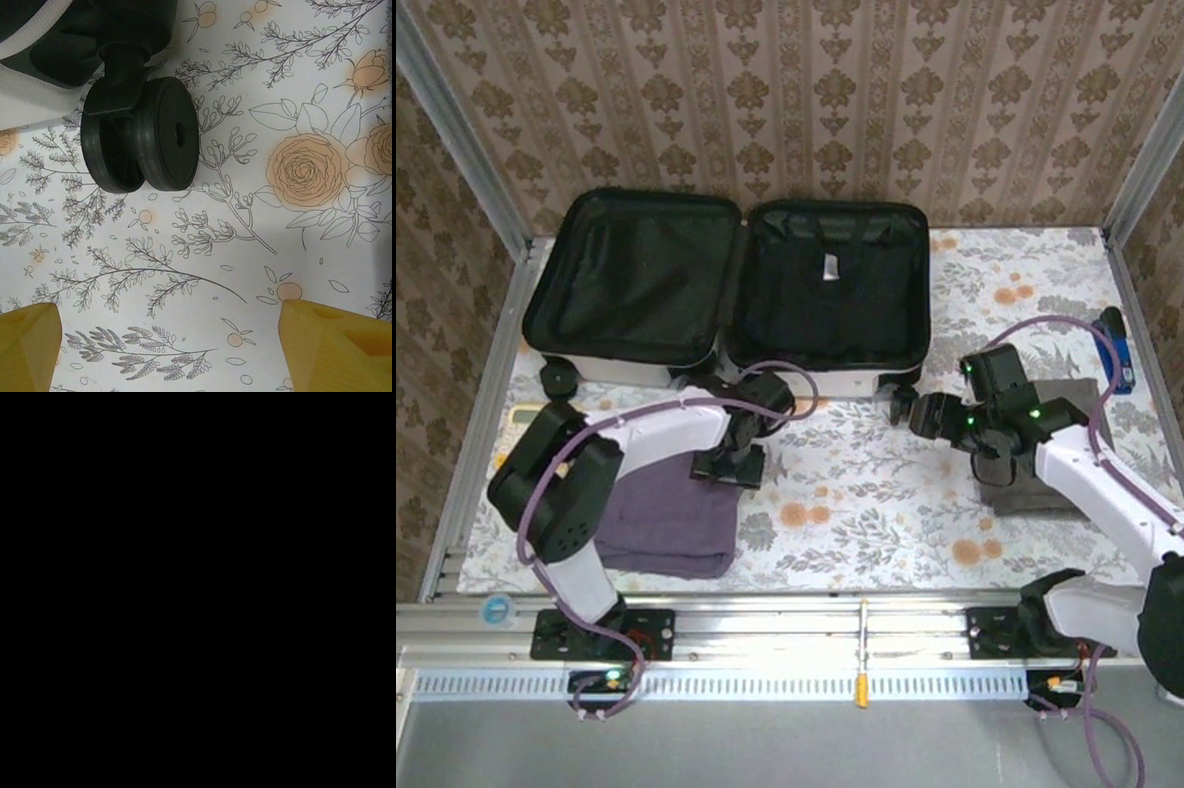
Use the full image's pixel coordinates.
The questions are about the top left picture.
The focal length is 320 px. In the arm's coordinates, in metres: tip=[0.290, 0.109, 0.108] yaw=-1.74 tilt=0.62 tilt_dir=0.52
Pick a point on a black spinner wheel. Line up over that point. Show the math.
Black spinner wheel: at (140, 135)
Spot straight below the gripper: (238, 261)
Gap right in the image ≈ -0.030 m
Gap up in the image ≈ 0.063 m
Image right, in the arm's axes = (cos(yaw), sin(yaw)) = (cos(-1.74), sin(-1.74)) = (-0.168, -0.986)
Image up, in the arm's axes = (-sin(yaw), cos(yaw)) = (0.986, -0.168)
Move = gap right × image right + gap up × image up = -0.030 × (-0.168, -0.986) + 0.063 × (0.986, -0.168) = (0.067, 0.019) m
Target = tip + move = (0.290, 0.109) + (0.067, 0.019) = (0.357, 0.128) m
Distance to move = √(0.067² + 0.019²) = 0.070 m
Lined up before moving (within 0.02 m)? 0.070 ≥ 0.02, so no
